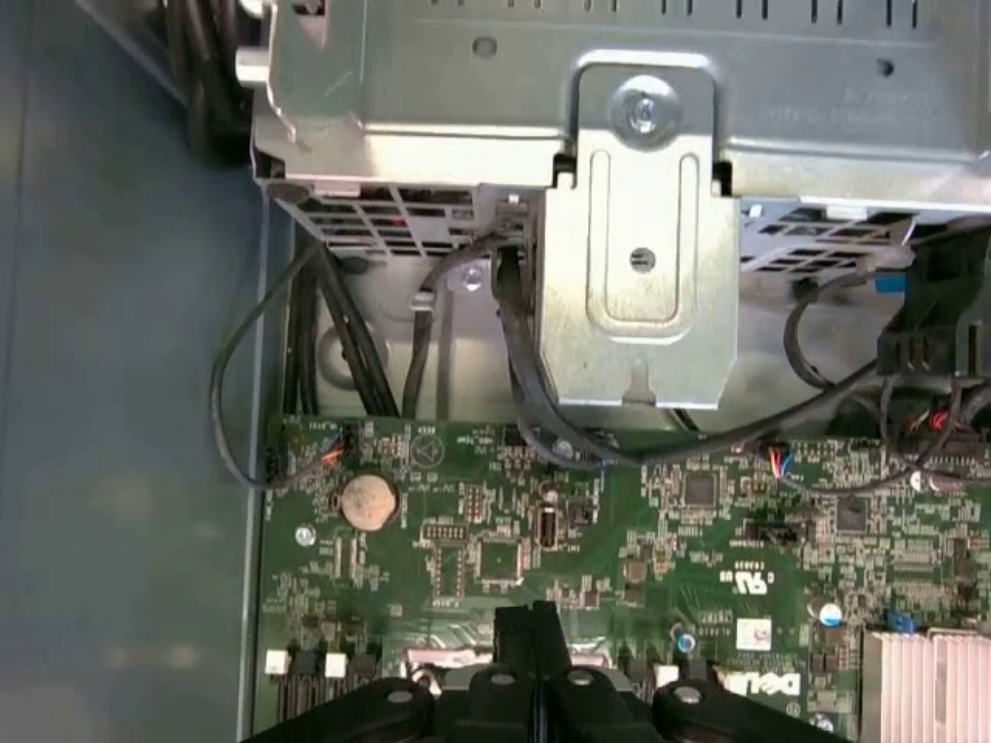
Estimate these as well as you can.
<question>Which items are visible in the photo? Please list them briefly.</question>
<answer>Circuit board, cables, metal cage, coin battery, heatsink, black gripper</answer>
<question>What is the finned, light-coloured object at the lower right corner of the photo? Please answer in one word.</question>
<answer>Heatsink</answer>
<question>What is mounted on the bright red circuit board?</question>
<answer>The circuit board is green rather than red, and it carries chips, connectors and a coin battery.</answer>
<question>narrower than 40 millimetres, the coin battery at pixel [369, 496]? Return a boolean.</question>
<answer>true</answer>
